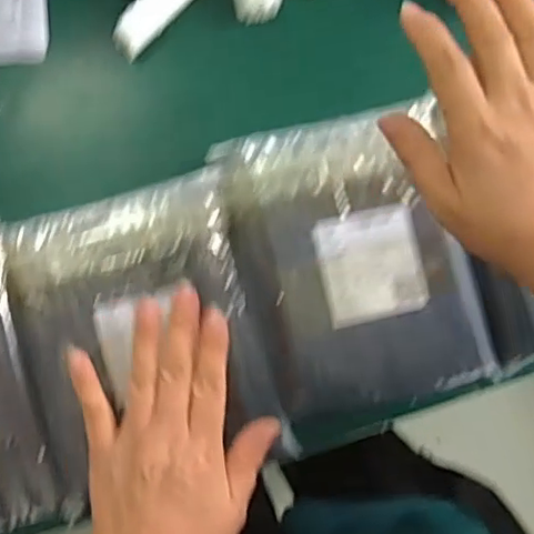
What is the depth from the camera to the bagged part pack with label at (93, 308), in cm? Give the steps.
Edges: (8, 231), (84, 512)
Real size parallel to the image plane ~ 18.1 cm
Size in pixels = sqrt((84 - 8)**2 + (512 - 231)**2) = 291 px
Focal length ~ 660 px
Distance from the camera = focal length * real size / size in pixels = 660 * 18.1 / 291 = 41.1 cm
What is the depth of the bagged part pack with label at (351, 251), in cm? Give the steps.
Edges: (309, 125), (400, 415)
Real size parallel to the image plane ~ 19.1 cm
Size in pixels = sqrt((400 - 309)**2 + (415 - 125)**2) = 304 px
Distance from the camera = focal length * real size / size in pixels = 660 * 19.1 / 304 = 41.5 cm
